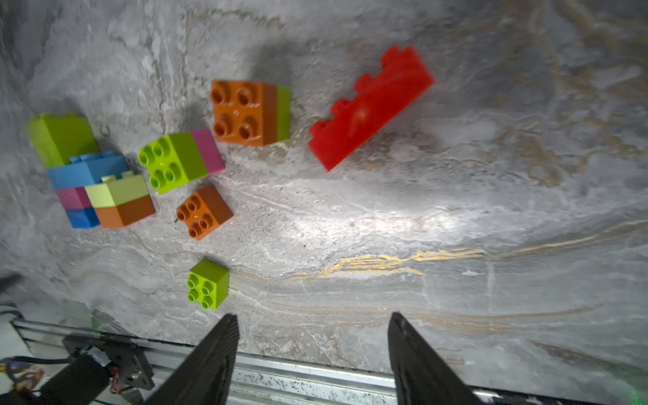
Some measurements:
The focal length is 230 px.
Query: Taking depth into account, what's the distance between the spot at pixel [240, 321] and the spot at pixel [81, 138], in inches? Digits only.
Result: 8.9
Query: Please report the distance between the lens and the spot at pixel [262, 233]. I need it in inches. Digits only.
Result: 7.7
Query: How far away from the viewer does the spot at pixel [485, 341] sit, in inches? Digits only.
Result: 6.3
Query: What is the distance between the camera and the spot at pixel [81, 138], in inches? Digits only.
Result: 8.4
